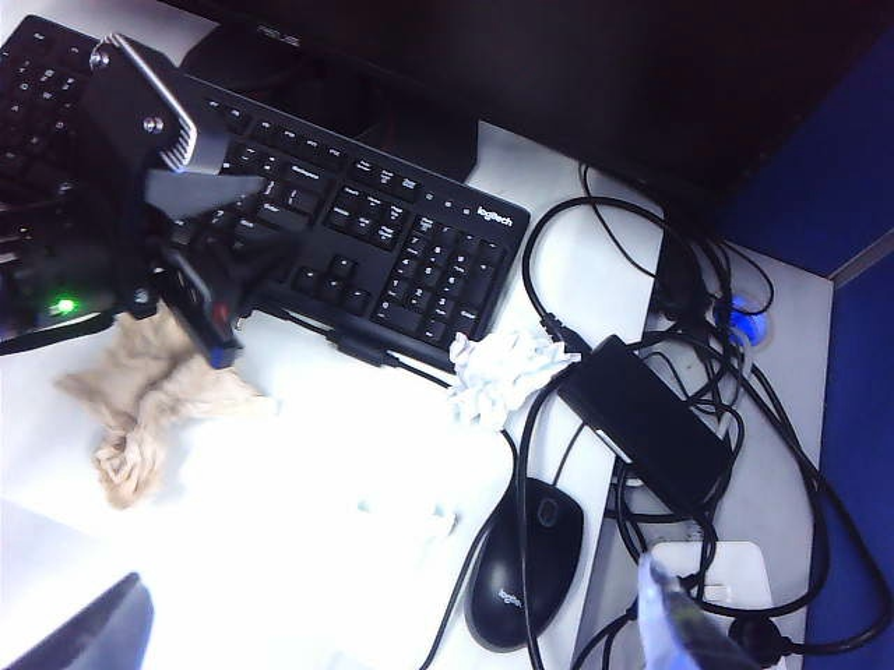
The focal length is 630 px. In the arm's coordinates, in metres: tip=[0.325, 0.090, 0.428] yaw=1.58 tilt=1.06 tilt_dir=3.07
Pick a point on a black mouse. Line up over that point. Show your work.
Black mouse: at (495, 614)
Going straight down, the gripper lands at: (363, 656)
Gap right in the image ~ 0.077 m
Gap up in the image ~ 0.023 m
Image right, in the arm's axes = (cos(yaw), sin(yaw)) = (cos(1.58), sin(1.58)) = (-0.009, 1.000)
Image up, in the arm's axes = (-sin(yaw), cos(yaw)) = (-1.000, -0.009)
Move = gap right * image right + gap up * image up = 0.077 * (-0.009, 1.000) + 0.023 * (-1.000, -0.009) = (-0.024, 0.077) m
Target = tip + move = (0.325, 0.090) + (-0.024, 0.077) = (0.301, 0.167) m
Length of the move = sqrt((-0.024)**2 + 0.077**2) = 0.081 m
Lined up to begin with (within 0.02 m)? 0.081 >= 0.02, so no
